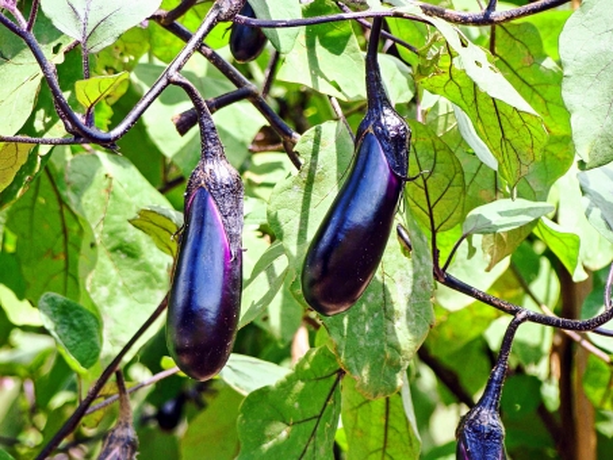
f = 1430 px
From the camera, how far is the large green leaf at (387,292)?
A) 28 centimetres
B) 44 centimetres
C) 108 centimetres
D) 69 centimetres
C
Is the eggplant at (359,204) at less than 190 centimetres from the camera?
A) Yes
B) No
A
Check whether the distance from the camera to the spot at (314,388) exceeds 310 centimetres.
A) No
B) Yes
A
